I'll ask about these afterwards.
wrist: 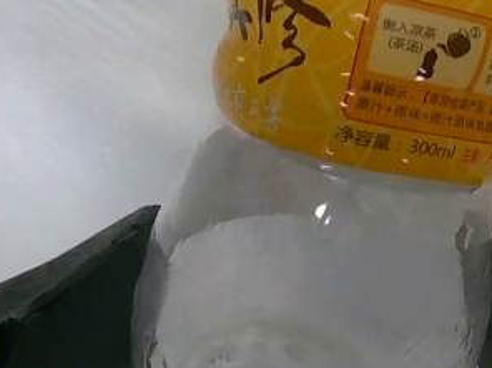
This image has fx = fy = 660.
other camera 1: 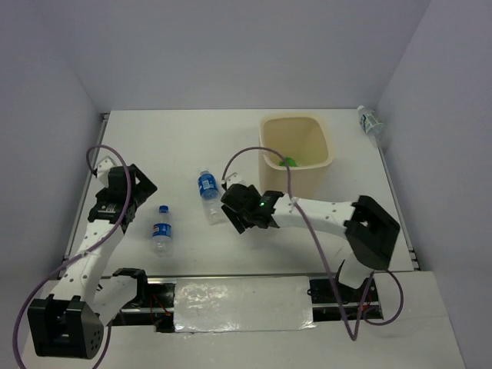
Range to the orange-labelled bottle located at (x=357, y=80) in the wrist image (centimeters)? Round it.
10 cm.
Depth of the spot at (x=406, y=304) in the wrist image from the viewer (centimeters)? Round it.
Roughly 12 cm from the viewpoint.
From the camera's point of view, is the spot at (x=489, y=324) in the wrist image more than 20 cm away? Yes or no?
No
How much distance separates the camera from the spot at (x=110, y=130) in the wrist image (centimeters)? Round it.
It's 20 cm away.
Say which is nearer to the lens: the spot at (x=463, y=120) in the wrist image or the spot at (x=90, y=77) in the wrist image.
The spot at (x=463, y=120) in the wrist image is nearer the lens.
